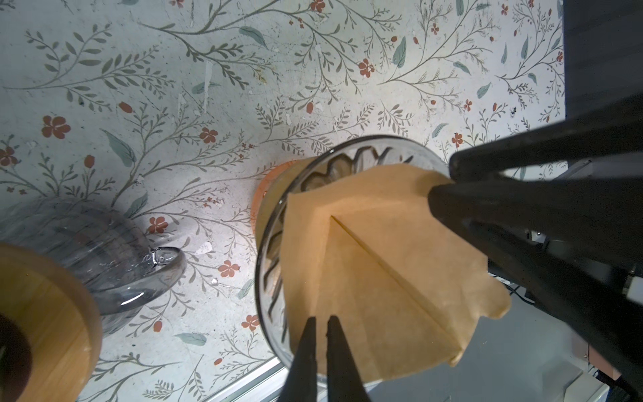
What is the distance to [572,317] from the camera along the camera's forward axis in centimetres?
6.6

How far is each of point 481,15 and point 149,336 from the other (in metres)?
0.521

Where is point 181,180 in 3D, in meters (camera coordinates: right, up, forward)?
(-0.128, 0.018, 0.205)

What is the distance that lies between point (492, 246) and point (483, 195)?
0.069 feet

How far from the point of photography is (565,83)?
426 mm

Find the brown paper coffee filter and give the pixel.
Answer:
(383, 260)

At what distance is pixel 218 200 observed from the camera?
0.219 m

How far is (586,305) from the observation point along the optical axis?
0.213ft

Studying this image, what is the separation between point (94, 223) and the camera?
0.522 ft

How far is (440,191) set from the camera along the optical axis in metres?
0.085

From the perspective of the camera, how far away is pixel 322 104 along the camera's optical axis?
0.792 ft

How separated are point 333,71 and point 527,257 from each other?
229 mm

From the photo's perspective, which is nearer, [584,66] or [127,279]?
[127,279]

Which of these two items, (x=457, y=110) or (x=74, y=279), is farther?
(x=457, y=110)

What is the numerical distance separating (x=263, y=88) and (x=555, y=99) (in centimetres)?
48.2

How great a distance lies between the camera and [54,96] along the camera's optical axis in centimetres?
16.9

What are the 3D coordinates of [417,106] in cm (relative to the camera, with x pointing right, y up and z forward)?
(12.0, 11.2, 28.4)

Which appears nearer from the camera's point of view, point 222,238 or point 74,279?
point 74,279
